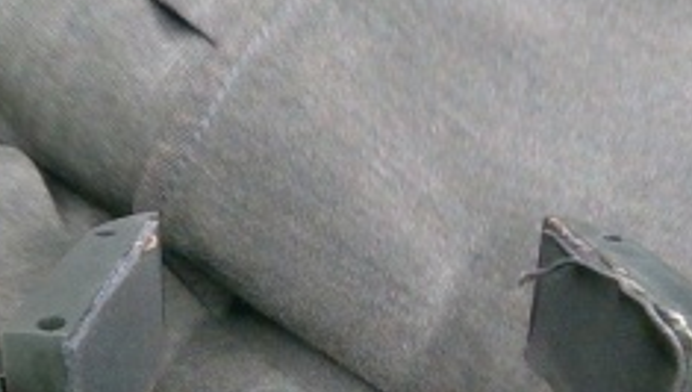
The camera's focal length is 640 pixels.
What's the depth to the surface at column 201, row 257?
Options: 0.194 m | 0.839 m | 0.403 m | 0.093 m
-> 0.093 m
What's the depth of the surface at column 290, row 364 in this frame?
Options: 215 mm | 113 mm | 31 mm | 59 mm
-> 113 mm
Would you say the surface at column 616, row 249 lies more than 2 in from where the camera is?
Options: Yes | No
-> Yes
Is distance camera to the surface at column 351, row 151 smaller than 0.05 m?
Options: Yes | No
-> No
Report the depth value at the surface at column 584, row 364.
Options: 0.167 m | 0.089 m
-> 0.089 m
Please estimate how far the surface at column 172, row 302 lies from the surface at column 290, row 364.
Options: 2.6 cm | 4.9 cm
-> 2.6 cm
